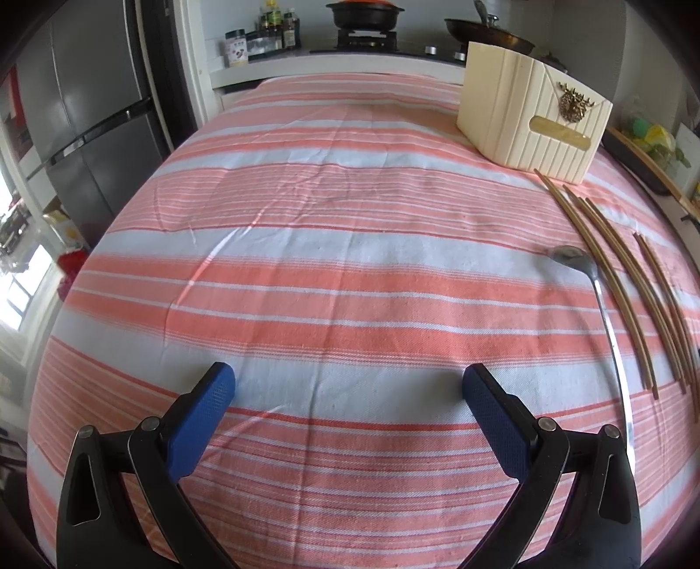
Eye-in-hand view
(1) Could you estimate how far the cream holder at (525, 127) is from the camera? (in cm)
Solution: The depth is 18.5 cm.
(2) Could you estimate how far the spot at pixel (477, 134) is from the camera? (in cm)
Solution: The depth is 23.5 cm.
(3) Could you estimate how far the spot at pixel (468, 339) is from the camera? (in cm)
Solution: The depth is 11.8 cm.
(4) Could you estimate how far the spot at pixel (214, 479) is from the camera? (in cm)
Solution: The depth is 7.9 cm.
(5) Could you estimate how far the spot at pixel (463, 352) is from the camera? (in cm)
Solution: The depth is 11.5 cm.
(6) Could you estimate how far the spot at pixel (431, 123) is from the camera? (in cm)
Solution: The depth is 27.5 cm.
